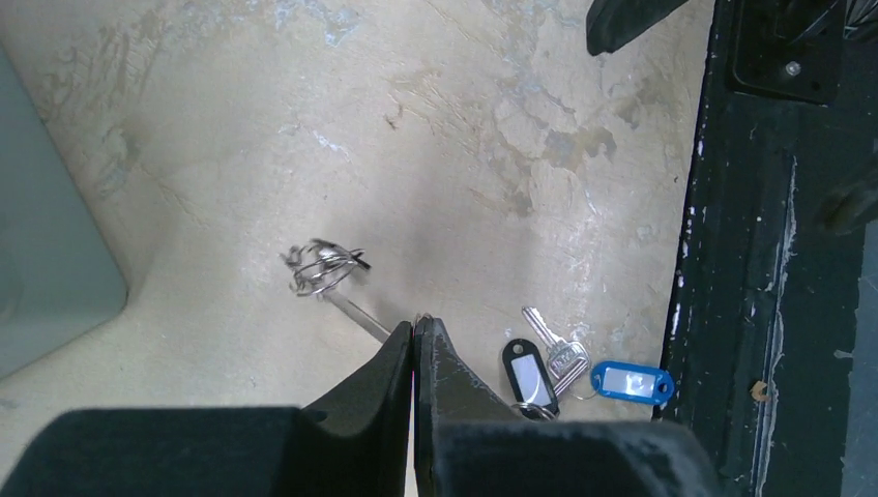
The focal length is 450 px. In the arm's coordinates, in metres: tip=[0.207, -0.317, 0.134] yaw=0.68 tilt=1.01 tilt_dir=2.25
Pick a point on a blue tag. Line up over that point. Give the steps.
Blue tag: pixel (626, 382)
Where the gripper would land: (430, 326)
Error right in the picture: about 0.117 m
Error up in the picture: about -0.033 m
Picture right, in the arm's axes = (cos(yaw), sin(yaw)) = (cos(0.68), sin(0.68)) = (0.778, 0.629)
Picture up, in the arm's axes = (-sin(yaw), cos(yaw)) = (-0.629, 0.778)
Move = error right * picture right + error up * picture up = 0.117 * (0.778, 0.629) + (-0.033) * (-0.629, 0.778) = (0.112, 0.048) m
Goal = tip + move = (0.207, -0.317) + (0.112, 0.048) = (0.319, -0.269) m
Length of the move = sqrt(0.112^2 + 0.048^2) = 0.122 m
Lined up before the move (within 0.02 m)? 0.122 >= 0.02, so no
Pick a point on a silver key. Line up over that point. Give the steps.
Silver key: pixel (568, 354)
Where the gripper would land: (430, 326)
Error right in the picture: about 0.084 m
Error up in the picture: about -0.017 m
Picture right, in the arm's axes = (cos(yaw), sin(yaw)) = (cos(0.68), sin(0.68)) = (0.778, 0.629)
Picture up, in the arm's axes = (-sin(yaw), cos(yaw)) = (-0.629, 0.778)
Move = error right * picture right + error up * picture up = 0.084 * (0.778, 0.629) + (-0.017) * (-0.629, 0.778) = (0.076, 0.040) m
Goal = tip + move = (0.207, -0.317) + (0.076, 0.040) = (0.283, -0.277) m
Length of the move = sqrt(0.076^2 + 0.040^2) = 0.086 m
Lined up before the move (within 0.02 m)? 0.086 >= 0.02, so no
